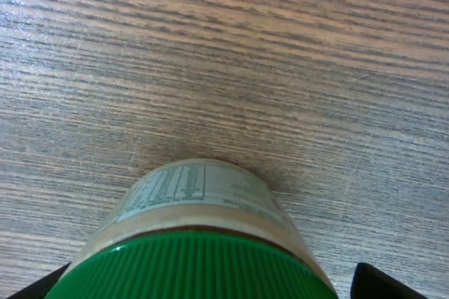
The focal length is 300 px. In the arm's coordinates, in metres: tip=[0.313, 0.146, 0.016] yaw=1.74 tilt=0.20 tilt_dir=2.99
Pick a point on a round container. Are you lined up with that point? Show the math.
Round container: pixel (195, 265)
Going straight down, the gripper lands at: (215, 236)
Error right in the picture ≈ -0.007 m
Error up in the picture ≈ 0.026 m (measured in the arm's xy plane; from this camera angle, the point appears below the landing spot)
Picture right, in the arm's axes = (cos(yaw), sin(yaw)) = (cos(1.74), sin(1.74)) = (-0.168, 0.986)
Picture up, in the arm's axes = (-sin(yaw), cos(yaw)) = (-0.986, -0.168)
Move = error right × picture right + error up × picture up = -0.007 × (-0.168, 0.986) + 0.026 × (-0.986, -0.168) = (-0.024, -0.011) m
Target = tip + move = (0.313, 0.146) + (-0.024, -0.011) = (0.289, 0.135) m
Length of the move = √((-0.024)² + (-0.011)²) = 0.026 m
Lined up (within 0.02 m)? 0.026 ≥ 0.02, so no
